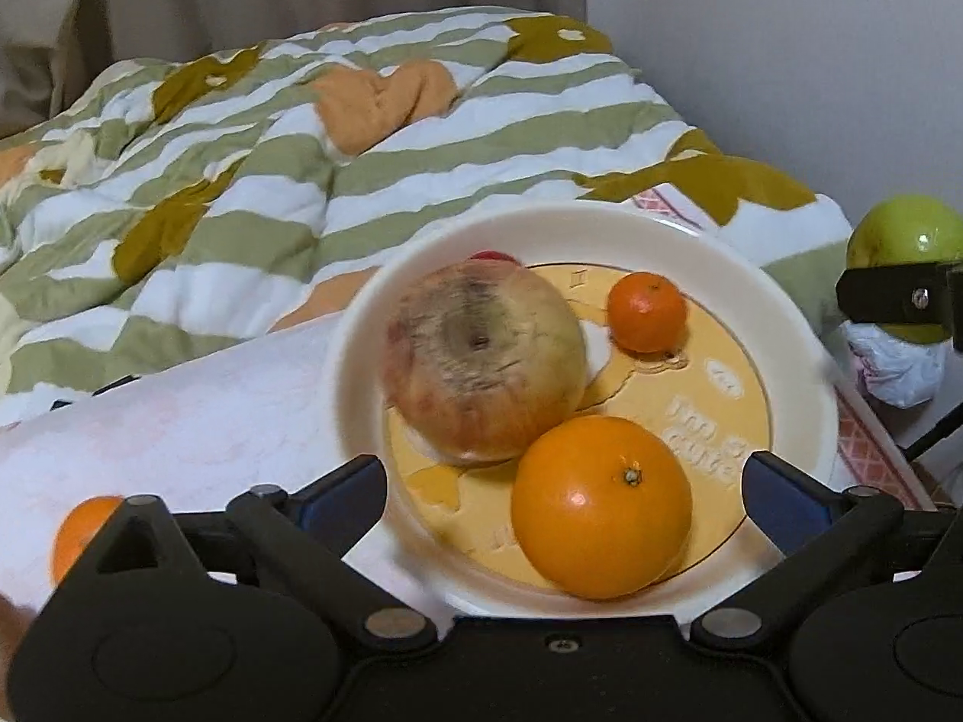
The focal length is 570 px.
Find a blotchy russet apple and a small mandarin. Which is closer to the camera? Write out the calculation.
Blotchy russet apple: pixel (481, 359), depth ≈ 18.0 cm
Small mandarin: pixel (647, 312), depth ≈ 24.1 cm
Compare the depths: 18.0 < 24.1
Answer: blotchy russet apple
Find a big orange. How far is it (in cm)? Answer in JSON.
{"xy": [601, 506], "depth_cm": 15.8}
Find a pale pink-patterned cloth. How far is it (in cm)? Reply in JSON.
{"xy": [207, 409], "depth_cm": 22.7}
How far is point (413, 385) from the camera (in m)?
0.179
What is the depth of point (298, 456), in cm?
21.7
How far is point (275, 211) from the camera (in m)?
0.550
